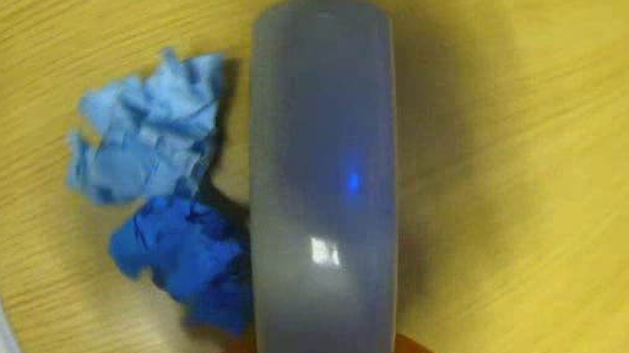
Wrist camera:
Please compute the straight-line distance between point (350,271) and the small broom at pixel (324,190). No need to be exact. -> About 22 mm, straight-line.
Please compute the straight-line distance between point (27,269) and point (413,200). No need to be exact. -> About 160 mm, straight-line.
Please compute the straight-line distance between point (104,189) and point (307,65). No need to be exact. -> About 80 mm, straight-line.
